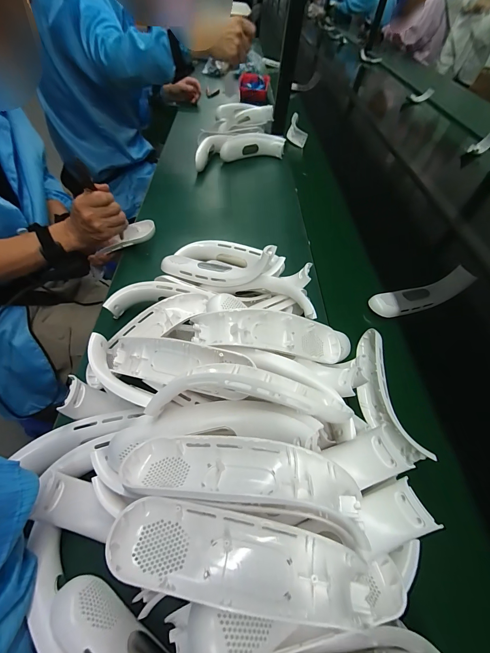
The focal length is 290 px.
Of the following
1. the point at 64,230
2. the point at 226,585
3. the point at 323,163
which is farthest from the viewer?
the point at 323,163

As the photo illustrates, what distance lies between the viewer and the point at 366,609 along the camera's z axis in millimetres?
197

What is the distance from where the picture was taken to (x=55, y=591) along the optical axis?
0.756 ft

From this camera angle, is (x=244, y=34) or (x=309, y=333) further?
(x=244, y=34)

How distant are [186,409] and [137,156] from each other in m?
1.185

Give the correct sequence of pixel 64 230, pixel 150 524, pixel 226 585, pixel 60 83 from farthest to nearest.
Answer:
pixel 60 83 > pixel 64 230 > pixel 150 524 > pixel 226 585

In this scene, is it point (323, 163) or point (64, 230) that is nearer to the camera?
point (64, 230)

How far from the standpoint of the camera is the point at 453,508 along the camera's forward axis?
78.6cm

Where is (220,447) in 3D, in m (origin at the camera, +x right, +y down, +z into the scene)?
(-0.021, 0.105, 0.244)

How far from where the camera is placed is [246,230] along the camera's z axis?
2.458 feet

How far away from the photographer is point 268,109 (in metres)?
0.980

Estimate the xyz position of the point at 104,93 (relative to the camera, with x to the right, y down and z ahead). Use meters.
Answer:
(-0.434, -0.714, 0.900)

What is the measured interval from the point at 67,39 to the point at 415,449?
1193 millimetres

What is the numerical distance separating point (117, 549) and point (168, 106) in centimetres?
149.0

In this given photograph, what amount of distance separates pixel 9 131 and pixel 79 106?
0.511 meters

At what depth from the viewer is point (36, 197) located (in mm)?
640

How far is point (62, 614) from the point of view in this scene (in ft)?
0.704

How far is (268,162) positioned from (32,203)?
660mm

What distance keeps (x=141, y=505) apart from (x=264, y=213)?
69.6 centimetres

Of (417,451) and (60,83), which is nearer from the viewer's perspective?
(417,451)

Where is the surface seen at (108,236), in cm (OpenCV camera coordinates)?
(-24.5, -16.0, 51.4)

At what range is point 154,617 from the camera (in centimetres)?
23.3

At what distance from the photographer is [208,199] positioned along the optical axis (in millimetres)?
757
